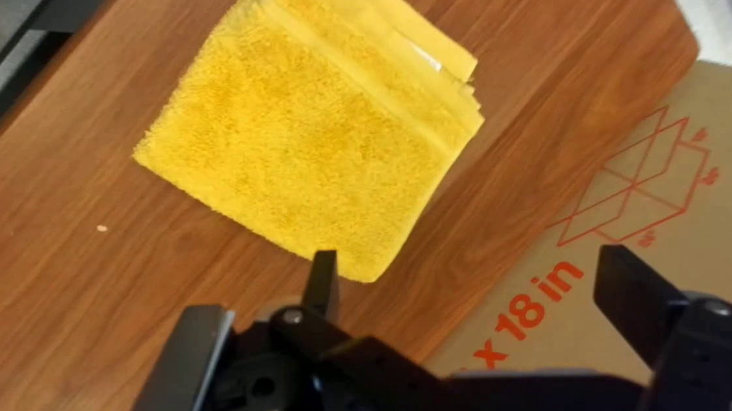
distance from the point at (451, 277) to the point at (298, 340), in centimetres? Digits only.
29.8
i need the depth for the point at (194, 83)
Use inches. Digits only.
11.3
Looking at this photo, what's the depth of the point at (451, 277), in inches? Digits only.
15.2
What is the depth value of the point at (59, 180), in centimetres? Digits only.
29.3
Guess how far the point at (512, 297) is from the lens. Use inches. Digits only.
15.2
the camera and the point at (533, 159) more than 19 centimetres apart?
Yes.
